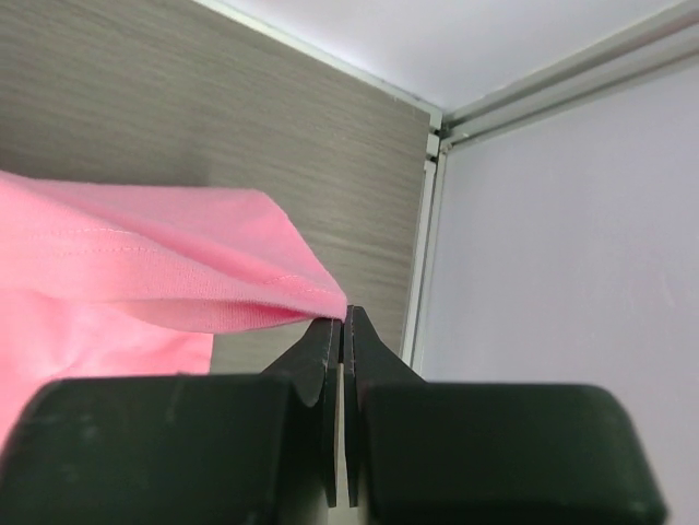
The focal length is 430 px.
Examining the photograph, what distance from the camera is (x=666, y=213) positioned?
0.287 meters

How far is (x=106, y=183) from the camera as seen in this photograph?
0.275 meters

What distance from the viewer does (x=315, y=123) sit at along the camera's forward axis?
0.356 metres

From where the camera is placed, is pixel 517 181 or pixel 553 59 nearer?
pixel 553 59

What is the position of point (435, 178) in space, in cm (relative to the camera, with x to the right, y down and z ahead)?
(8.8, -8.7, 45.0)

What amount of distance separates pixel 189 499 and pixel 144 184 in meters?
0.296

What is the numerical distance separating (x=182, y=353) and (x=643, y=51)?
0.385m

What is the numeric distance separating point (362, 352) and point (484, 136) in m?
0.395

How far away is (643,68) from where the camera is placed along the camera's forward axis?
30.8 centimetres

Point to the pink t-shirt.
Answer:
(164, 272)

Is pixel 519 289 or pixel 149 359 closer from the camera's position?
pixel 149 359

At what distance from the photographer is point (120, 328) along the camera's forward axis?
0.268 meters

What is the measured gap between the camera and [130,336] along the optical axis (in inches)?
10.67

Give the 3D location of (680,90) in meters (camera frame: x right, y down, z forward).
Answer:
(0.228, -0.119, 0.293)

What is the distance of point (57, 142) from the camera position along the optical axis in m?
0.263

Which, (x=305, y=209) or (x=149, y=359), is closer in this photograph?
(x=149, y=359)

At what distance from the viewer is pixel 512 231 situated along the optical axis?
15.45 inches

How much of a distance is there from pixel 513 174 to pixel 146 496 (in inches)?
16.58
